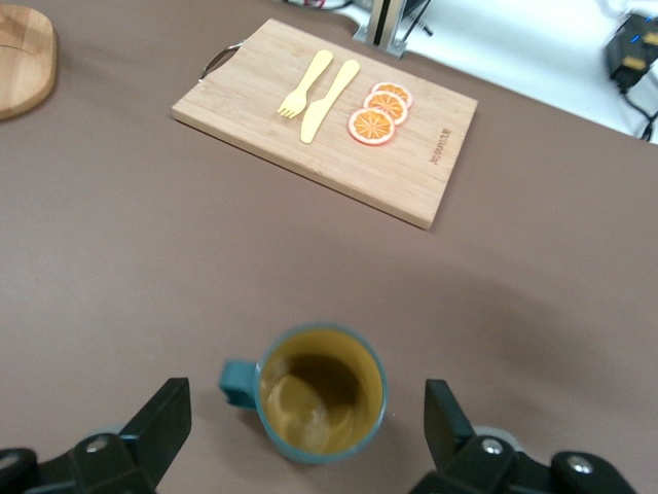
**The point at (28,172) from the point at (467,427), distance, in cm?**
47.8cm

**Estimate how far from the lens the point at (28,172) is. I need it in cm.**
40.9cm

**Let me know the depth of the cup at (320,394). I need it in cm.**
31.7cm

**When you look at this photo, can you tell me which of the two, the point at (615,445) or the point at (439,456), is positioned farther away from the camera that took it?**
The point at (615,445)

**Say the depth of the point at (399,49). I need it in cm.**
60.3cm

